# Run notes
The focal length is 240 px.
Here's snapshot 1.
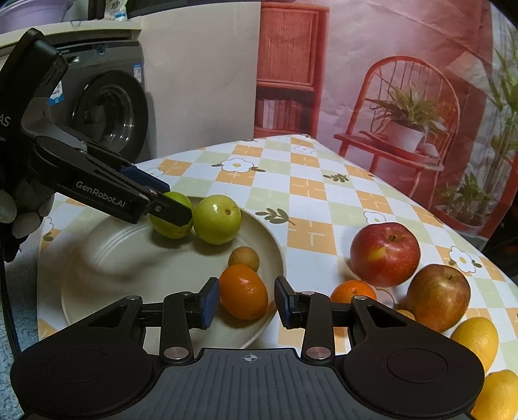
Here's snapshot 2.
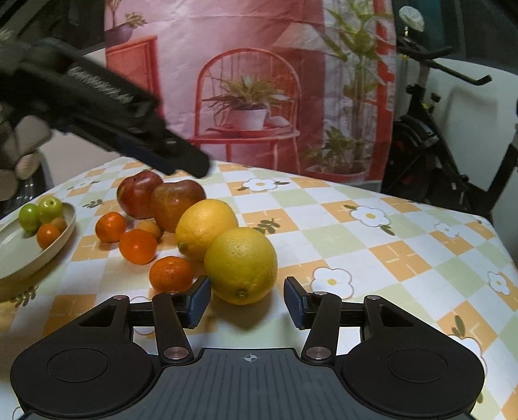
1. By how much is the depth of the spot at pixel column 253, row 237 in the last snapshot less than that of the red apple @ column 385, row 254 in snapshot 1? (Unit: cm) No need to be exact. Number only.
3
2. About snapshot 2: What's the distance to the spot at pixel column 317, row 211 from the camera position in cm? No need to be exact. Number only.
31
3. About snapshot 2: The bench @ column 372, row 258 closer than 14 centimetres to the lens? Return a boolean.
false
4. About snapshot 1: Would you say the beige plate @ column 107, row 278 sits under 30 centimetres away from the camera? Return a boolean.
true
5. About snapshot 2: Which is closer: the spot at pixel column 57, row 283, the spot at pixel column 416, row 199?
spot at pixel column 57, row 283
